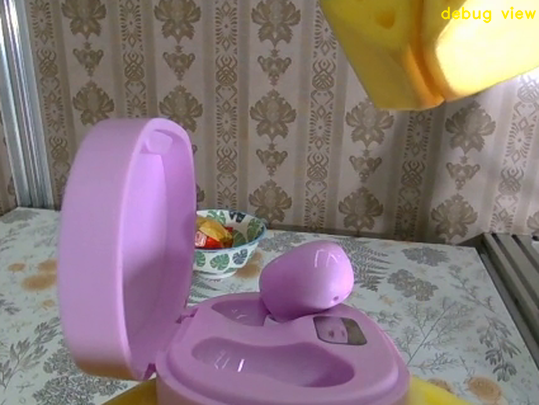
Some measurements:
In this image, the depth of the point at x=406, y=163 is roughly 0.727m.
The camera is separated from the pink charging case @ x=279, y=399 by 0.060m.
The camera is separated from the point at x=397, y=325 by 0.506m.
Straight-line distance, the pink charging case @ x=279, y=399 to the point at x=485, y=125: 0.712m.
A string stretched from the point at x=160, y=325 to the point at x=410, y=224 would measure 0.709m.
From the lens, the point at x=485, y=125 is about 0.691m away.
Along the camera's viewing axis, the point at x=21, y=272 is 0.590m out.
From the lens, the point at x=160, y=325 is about 0.088m away.
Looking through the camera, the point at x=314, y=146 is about 0.741m away.
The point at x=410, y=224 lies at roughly 0.757m from the camera.
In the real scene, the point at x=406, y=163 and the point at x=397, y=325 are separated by 0.296m, point to point.
